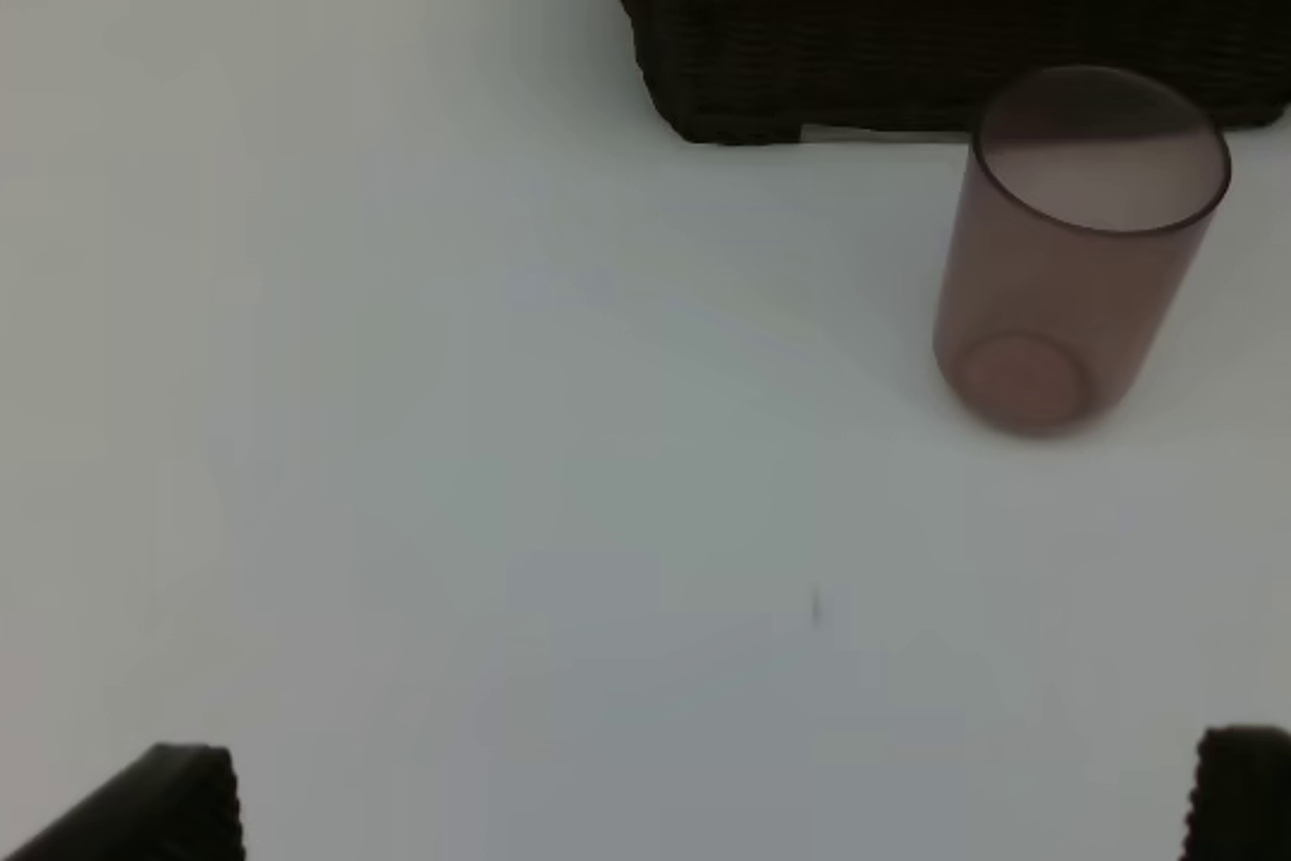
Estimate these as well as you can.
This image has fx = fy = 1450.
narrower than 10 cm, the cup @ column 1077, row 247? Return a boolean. True
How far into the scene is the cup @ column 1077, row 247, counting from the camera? Around 37.0 cm.
